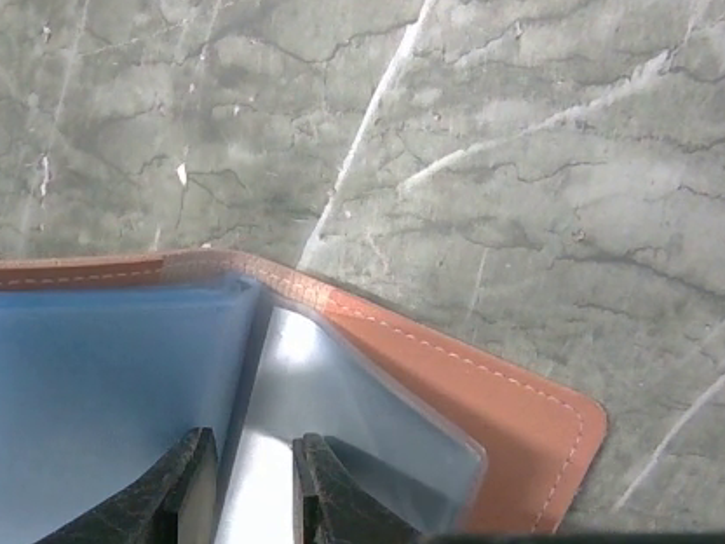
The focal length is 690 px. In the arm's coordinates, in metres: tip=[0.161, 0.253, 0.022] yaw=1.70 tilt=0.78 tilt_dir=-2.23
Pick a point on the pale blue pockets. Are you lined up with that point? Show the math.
Pale blue pockets: at (60, 421)
Going straight down, the gripper lands at: (287, 425)
Gap right in the image ≈ -0.020 m
Gap up in the image ≈ 0.013 m
Image right, in the arm's axes = (cos(yaw), sin(yaw)) = (cos(1.70), sin(1.70)) = (-0.129, 0.992)
Image up, in the arm's axes = (-sin(yaw), cos(yaw)) = (-0.992, -0.129)
Move = gap right * image right + gap up * image up = -0.020 * (-0.129, 0.992) + 0.013 * (-0.992, -0.129) = (-0.010, -0.022) m
Target = tip + move = (0.161, 0.253) + (-0.010, -0.022) = (0.151, 0.231) m
Length of the move = sqrt((-0.010)^2 + (-0.022)^2) = 0.024 m
Lined up (within 0.02 m)? 0.024 >= 0.02, so no
